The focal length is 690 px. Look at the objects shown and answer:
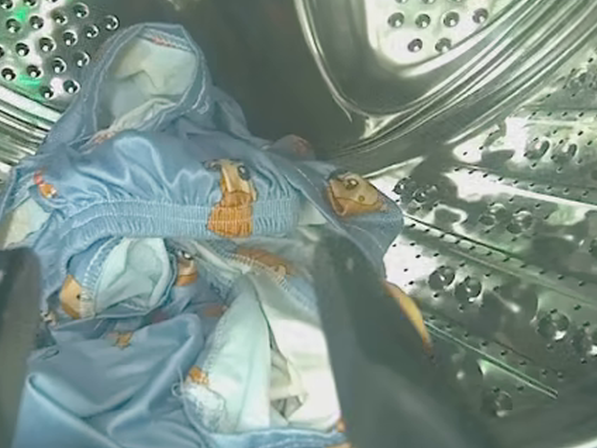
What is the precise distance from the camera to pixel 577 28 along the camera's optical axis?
36.2cm

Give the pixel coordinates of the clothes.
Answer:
(156, 181)

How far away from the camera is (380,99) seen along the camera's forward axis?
0.417m

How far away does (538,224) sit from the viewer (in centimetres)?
34.2

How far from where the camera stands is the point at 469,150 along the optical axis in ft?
1.302

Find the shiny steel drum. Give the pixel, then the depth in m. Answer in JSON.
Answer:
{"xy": [563, 66], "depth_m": 0.369}

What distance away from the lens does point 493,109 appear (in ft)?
1.289

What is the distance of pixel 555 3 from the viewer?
0.363 m

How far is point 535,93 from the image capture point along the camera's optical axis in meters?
0.378

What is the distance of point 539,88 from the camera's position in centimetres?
37.7

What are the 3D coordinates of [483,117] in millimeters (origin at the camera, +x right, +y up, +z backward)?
(101, 60, -398)
